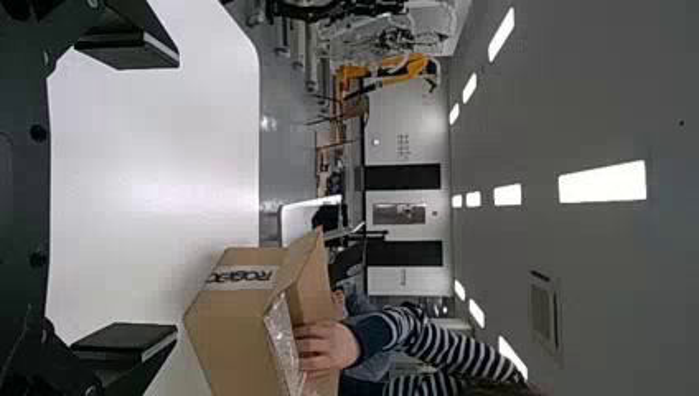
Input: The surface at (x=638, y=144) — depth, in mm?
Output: Roughly 2425 millimetres.
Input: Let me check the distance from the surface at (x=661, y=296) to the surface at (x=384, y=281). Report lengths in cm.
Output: Roughly 802.0 centimetres.
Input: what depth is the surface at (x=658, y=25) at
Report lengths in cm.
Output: Roughly 224.1 centimetres.
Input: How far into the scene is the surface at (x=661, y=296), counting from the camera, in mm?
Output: Roughly 2222 millimetres.
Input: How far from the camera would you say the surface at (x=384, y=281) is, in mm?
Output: Roughly 9986 millimetres.
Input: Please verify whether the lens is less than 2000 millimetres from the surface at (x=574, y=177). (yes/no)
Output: No.
